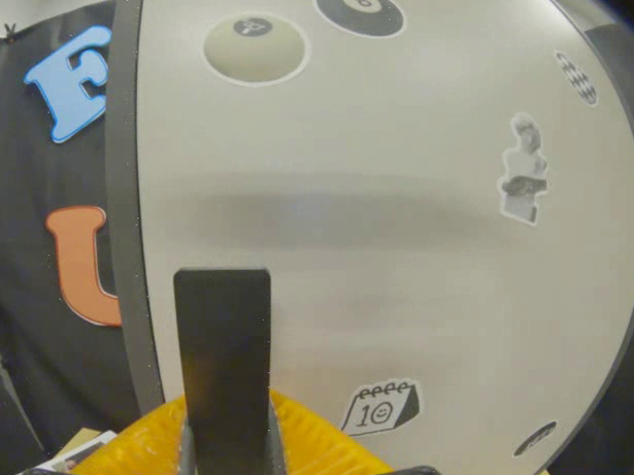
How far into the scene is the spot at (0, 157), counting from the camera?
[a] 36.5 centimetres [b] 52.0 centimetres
b
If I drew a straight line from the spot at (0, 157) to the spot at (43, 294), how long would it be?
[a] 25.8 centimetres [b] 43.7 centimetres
b
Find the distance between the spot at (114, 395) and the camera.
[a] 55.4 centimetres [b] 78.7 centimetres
a
